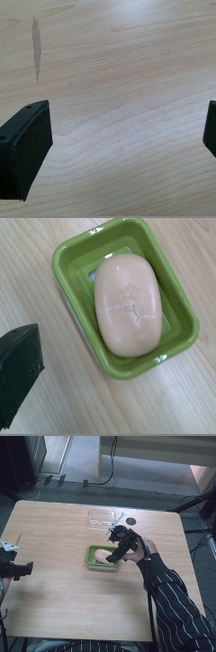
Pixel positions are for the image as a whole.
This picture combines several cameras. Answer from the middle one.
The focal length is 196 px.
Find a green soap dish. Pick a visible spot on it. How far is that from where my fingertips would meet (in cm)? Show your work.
Where the fingertips would meet: at (134, 337), depth ~ 11.2 cm
Green soap dish: at (68, 259), depth ~ 17.5 cm
Forward = object depth - fingertip depth = 17.5 - 11.2 = 6.3 cm
Right of the fingertips ~ -5.5 cm
Down from the fingertips ~ -6.7 cm
Total distance = sqrt(forward**2 + right**2 + down**2) = sqrt(6.3**2 + (-5.5)**2 + (-6.7)**2) = 10.7 cm
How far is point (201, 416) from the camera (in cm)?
19.7
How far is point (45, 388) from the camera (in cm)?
19.1
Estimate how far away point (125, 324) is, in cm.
16.2
